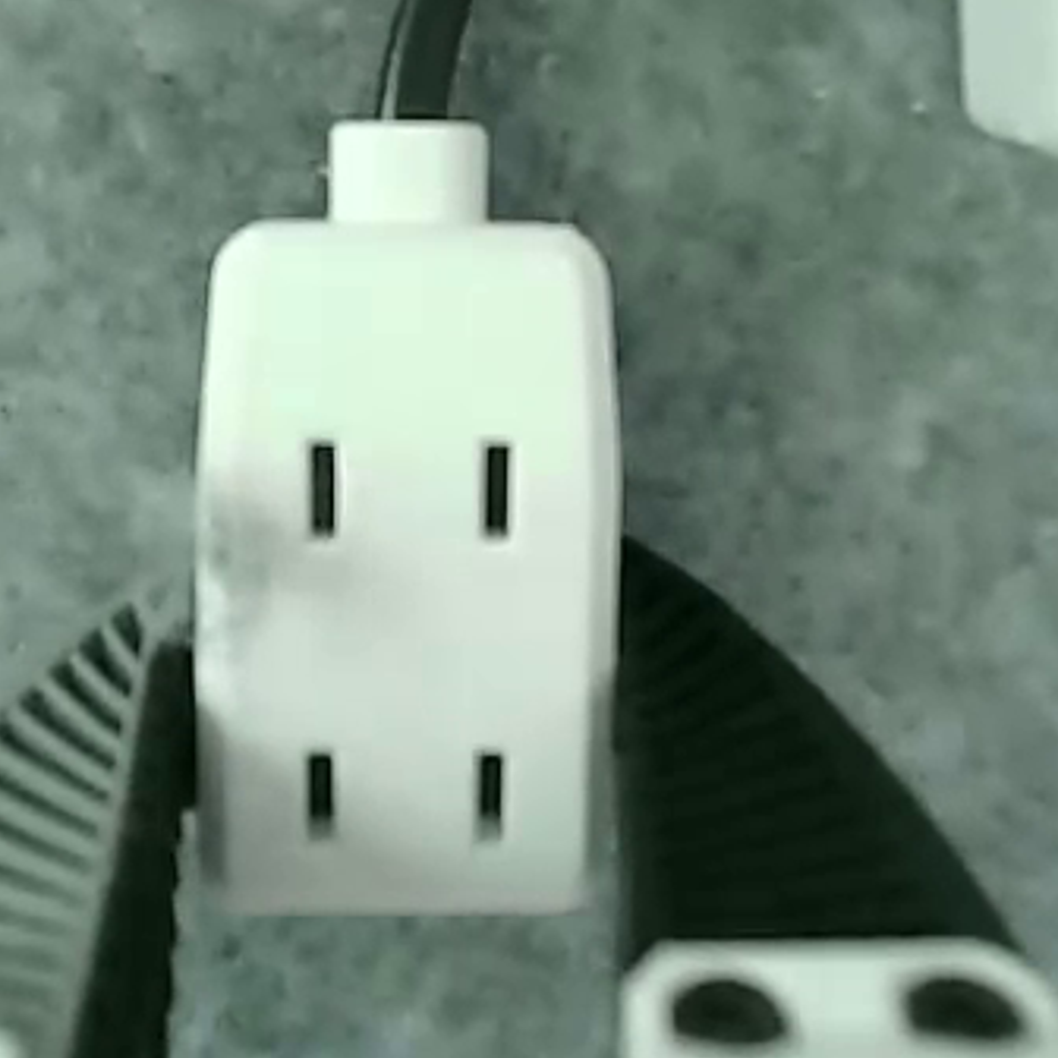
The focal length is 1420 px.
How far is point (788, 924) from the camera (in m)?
0.08
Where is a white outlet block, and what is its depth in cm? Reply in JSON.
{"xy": [407, 436], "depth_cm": 9.6}
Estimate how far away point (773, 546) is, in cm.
13.1
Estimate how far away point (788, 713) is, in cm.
9.8
